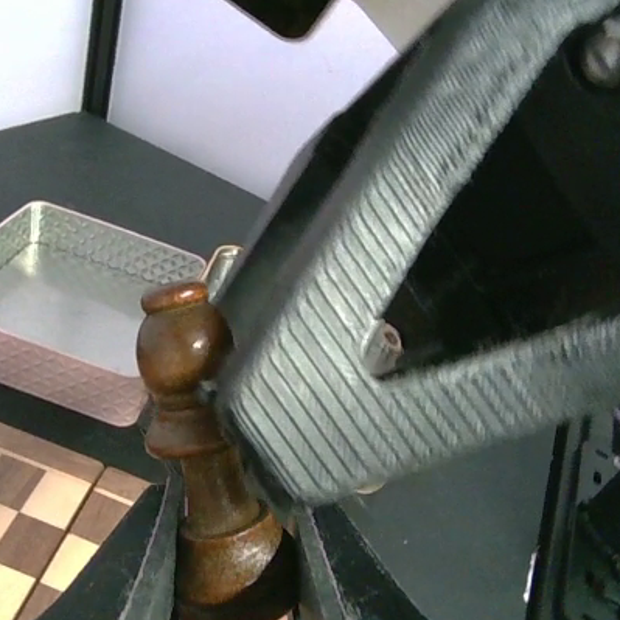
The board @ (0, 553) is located 0.268 metres from the end effector's fingertips.
